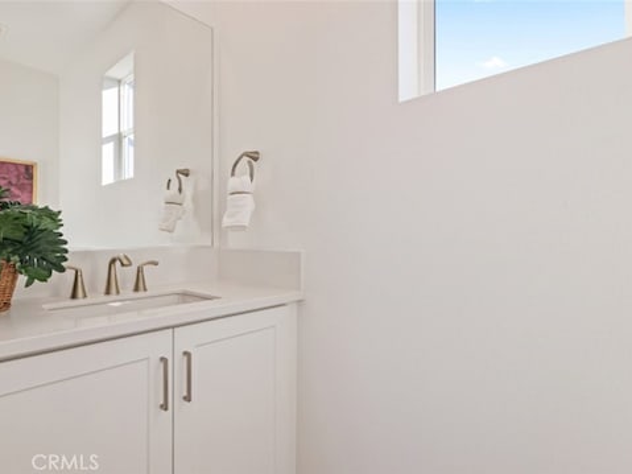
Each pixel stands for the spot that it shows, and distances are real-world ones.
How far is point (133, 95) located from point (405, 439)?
1573 mm

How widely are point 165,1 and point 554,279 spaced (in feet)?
5.76

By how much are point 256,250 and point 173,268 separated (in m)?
0.37

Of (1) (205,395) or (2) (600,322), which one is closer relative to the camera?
(2) (600,322)

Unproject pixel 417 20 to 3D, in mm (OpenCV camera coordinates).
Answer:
(326, -698, 1299)

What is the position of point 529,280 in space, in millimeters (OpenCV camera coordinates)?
(518, 106, 986)

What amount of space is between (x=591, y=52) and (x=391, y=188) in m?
0.57

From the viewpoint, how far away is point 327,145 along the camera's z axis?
1407 millimetres

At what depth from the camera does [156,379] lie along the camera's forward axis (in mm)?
1060

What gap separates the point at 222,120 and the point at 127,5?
0.55 metres

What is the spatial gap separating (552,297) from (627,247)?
0.18 meters

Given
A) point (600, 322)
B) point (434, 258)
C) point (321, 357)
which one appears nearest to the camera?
point (600, 322)

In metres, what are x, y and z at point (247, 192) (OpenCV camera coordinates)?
(-0.27, -0.17, 1.54)

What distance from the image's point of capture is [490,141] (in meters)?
1.05

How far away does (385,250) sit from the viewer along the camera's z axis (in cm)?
125

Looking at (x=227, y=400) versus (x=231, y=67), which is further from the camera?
(x=231, y=67)

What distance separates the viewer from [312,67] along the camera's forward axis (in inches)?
57.6

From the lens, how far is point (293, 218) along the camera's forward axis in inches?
59.7

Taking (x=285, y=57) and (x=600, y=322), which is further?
(x=285, y=57)

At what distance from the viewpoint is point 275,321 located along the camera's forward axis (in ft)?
4.60

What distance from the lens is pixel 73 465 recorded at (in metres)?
0.91

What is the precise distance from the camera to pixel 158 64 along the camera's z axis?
5.44ft

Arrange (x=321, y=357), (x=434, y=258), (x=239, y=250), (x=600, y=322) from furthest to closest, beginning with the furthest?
(x=239, y=250) > (x=321, y=357) > (x=434, y=258) > (x=600, y=322)
